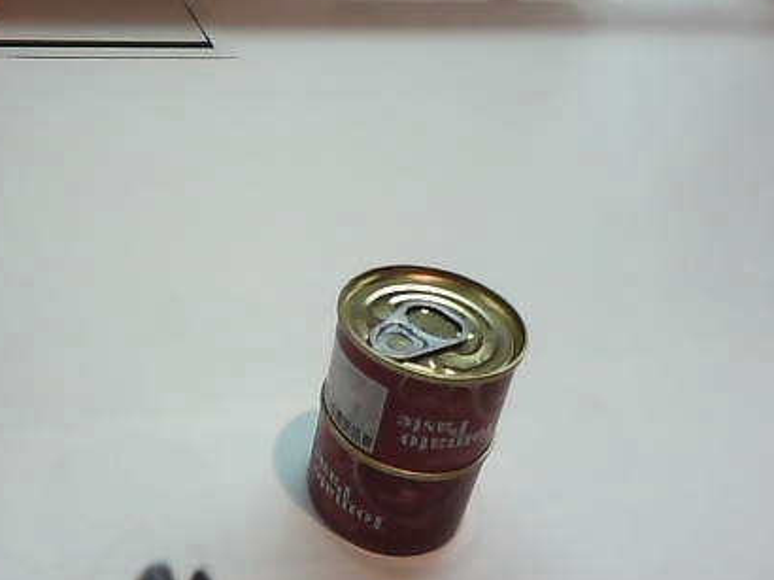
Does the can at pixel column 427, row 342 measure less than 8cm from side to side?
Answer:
yes
